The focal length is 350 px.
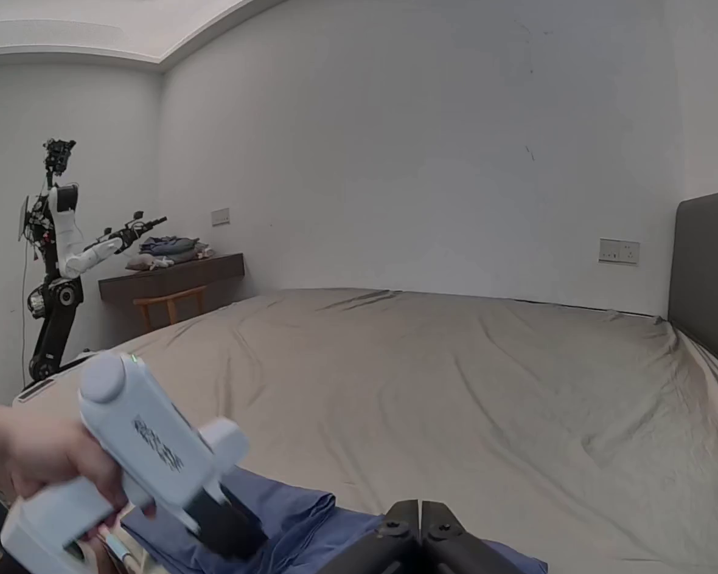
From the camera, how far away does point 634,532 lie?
21.3cm

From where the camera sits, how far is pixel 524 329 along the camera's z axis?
0.964 meters

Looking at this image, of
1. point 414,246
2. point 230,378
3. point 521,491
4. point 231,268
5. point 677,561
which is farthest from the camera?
point 231,268

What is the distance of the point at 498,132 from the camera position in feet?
4.333

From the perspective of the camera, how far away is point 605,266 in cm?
118.3

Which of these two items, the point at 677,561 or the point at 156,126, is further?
the point at 156,126

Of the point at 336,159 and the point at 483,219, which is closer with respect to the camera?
the point at 483,219

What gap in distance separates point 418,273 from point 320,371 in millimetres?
935

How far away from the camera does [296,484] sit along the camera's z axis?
0.389 m

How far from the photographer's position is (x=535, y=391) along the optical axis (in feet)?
1.861

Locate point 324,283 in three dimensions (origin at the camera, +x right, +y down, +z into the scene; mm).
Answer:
(-185, -20, 1837)

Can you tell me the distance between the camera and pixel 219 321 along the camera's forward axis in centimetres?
133.7

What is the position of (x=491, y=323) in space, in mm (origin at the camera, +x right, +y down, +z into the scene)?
(419, 109, 1033)

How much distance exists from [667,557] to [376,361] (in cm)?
68.1

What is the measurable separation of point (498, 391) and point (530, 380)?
94 millimetres

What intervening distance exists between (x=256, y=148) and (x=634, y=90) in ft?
6.268

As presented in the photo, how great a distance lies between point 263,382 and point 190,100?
7.712 feet

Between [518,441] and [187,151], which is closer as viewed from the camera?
[518,441]

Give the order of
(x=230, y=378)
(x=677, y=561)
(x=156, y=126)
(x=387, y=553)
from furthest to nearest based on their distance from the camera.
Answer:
(x=156, y=126) → (x=230, y=378) → (x=677, y=561) → (x=387, y=553)

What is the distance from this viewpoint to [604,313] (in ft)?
3.641

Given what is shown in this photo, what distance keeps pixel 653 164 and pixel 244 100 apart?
2.148 m

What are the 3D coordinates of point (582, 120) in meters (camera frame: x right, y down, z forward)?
(0.862, -0.748, 1.143)

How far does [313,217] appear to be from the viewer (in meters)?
1.802
